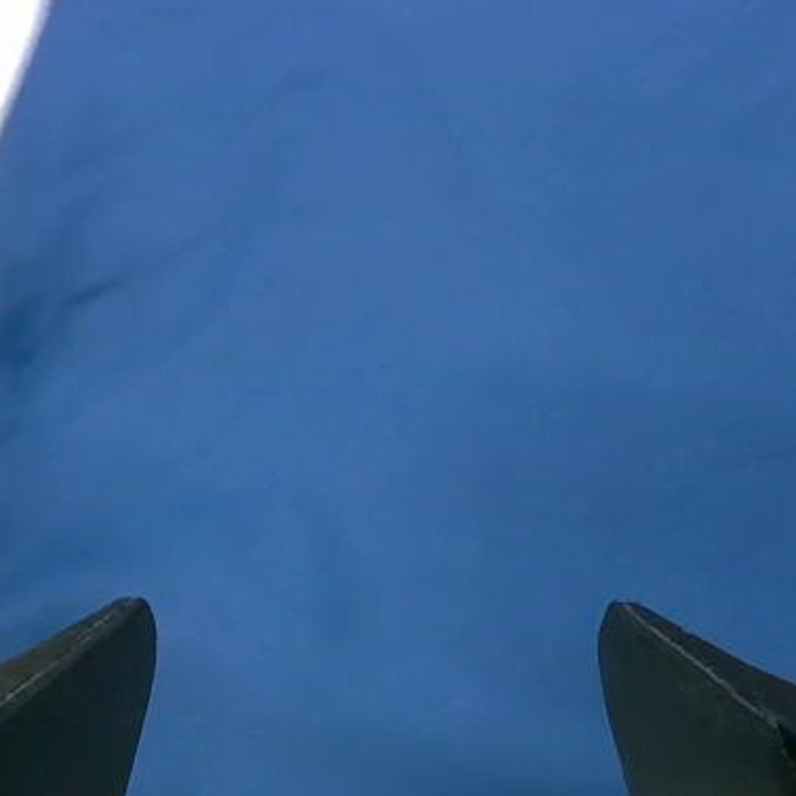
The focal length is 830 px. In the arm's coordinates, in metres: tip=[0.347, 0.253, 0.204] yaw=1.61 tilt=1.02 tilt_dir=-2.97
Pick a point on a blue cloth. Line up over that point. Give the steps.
Blue cloth: pixel (384, 335)
Going straight down, the gripper lands at: (451, 614)
Gap right in the picture ≈ -0.025 m
Gap up in the picture ≈ 0.100 m
Picture right, in the arm's axes = (cos(yaw), sin(yaw)) = (cos(1.61), sin(1.61)) = (-0.039, 0.999)
Picture up, in the arm's axes = (-sin(yaw), cos(yaw)) = (-0.999, -0.039)
Move = gap right × picture right + gap up × picture up = -0.025 × (-0.039, 0.999) + 0.100 × (-0.999, -0.039) = (-0.099, -0.029) m
Goal = tip + move = (0.347, 0.253) + (-0.099, -0.029) = (0.248, 0.224) m
Length of the move = √((-0.099)² + (-0.029)²) = 0.103 m
Lined up before the move (within 0.02 m)? 0.103 ≥ 0.02, so no
